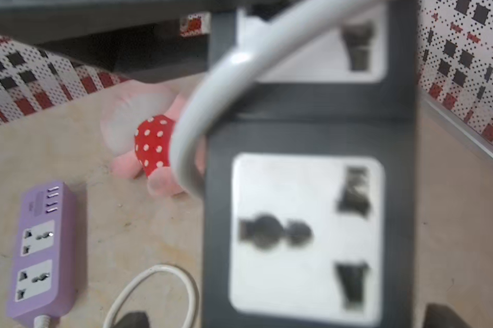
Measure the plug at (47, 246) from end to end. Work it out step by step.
True span: about 15.4 cm
Edges: (39, 314), (55, 181)
Span in pixels = sqrt((55 - 39)^2 + (314 - 181)^2) = 134 px
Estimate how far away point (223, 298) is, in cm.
7.9
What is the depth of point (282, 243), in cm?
7.7
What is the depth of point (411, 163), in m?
0.074
